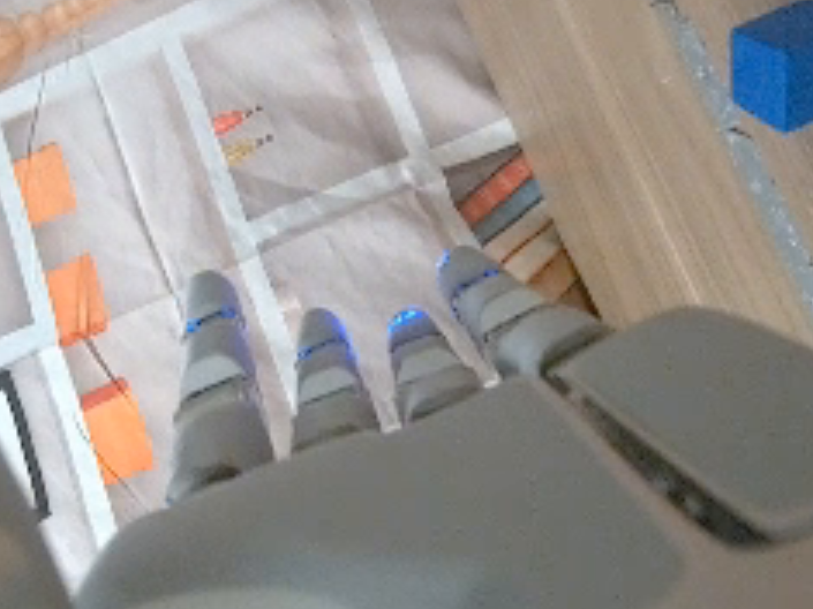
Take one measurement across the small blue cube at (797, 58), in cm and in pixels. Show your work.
Actual size ≈ 3.7 cm
Edge pixels: (797, 1), (797, 129)
Size in pixels = 129 - 1 = 128 px
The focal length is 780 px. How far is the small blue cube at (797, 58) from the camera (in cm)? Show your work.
Depth = focal length · actual size / size in pixels = 780 · 3.7 / 128 = 22.5 cm
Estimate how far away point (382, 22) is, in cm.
60.8
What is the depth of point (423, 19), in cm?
60.6
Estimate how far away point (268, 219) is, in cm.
58.0
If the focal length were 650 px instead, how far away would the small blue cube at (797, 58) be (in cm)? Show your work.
Depth = focal length · actual size / size in pixels = 650 · 3.7 / 128 = 18.8 cm
